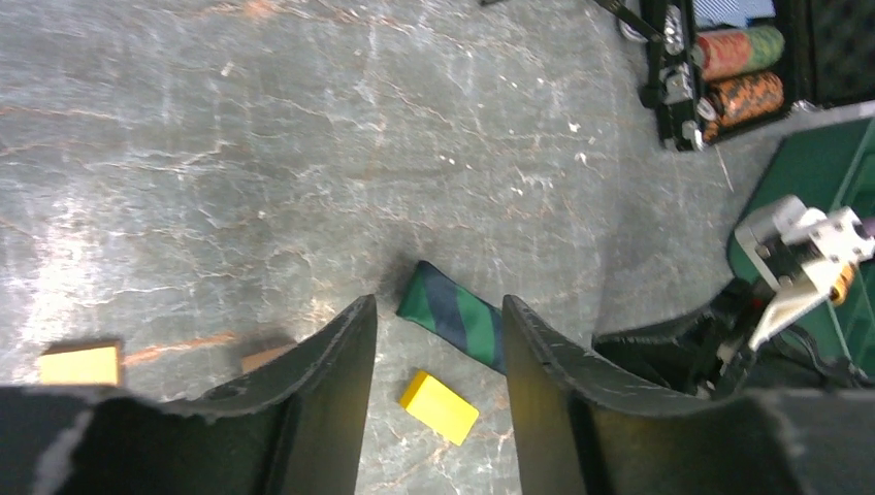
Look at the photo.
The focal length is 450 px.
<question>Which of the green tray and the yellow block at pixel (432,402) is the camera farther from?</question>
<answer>Farther: the green tray</answer>
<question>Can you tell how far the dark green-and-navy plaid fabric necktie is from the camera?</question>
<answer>Somewhere near 0.26 m.</answer>
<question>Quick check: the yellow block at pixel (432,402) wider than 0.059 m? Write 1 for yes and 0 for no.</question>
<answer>0</answer>
